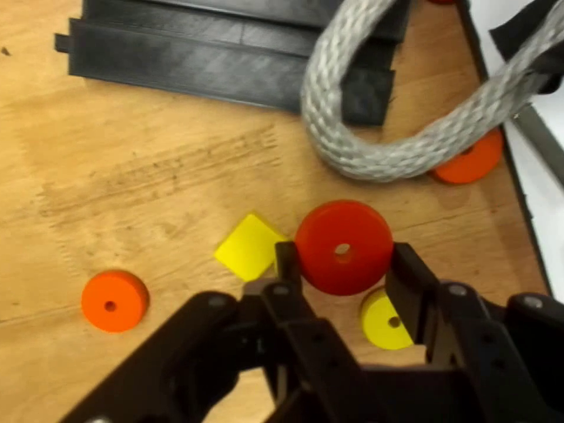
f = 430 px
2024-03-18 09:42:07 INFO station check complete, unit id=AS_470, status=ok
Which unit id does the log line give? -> The log line gives the unit id AS_470.
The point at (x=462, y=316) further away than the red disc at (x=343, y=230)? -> Nope.
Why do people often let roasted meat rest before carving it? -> Resting helps the meat keep more of its juices when it is cut.
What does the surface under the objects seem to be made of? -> Wood
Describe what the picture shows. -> A black gripper holds a round red piece over a wooden surface with orange and yellow pieces, a thick grey rope and some black strips around it.
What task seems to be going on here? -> A black gripper seems to be picking up or moving a round red piece.
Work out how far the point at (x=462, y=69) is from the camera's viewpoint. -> 21.3 centimeters.
